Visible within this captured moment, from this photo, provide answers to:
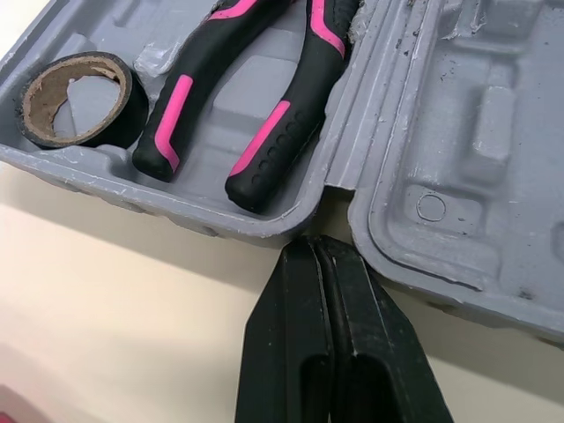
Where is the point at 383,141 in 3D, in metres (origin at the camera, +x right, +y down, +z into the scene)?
(0.024, -0.017, 0.084)

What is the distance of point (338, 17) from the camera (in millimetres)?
107

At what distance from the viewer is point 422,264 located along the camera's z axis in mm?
71

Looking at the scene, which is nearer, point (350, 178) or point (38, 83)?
point (350, 178)

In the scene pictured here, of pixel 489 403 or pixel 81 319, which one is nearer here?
pixel 489 403

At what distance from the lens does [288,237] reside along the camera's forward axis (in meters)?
0.09

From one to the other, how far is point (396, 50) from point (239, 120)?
0.166 feet

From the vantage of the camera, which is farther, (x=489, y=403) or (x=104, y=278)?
(x=104, y=278)

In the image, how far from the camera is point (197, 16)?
0.401 feet

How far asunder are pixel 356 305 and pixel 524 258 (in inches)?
2.06

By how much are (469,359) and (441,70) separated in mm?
85

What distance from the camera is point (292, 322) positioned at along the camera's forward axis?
0.198 feet

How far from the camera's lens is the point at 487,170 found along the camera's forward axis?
96mm

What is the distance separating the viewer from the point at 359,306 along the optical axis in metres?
0.06

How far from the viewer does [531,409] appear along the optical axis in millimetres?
79

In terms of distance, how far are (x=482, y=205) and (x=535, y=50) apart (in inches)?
2.27

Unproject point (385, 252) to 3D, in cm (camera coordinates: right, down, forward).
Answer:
(2.2, 0.9, 7.3)
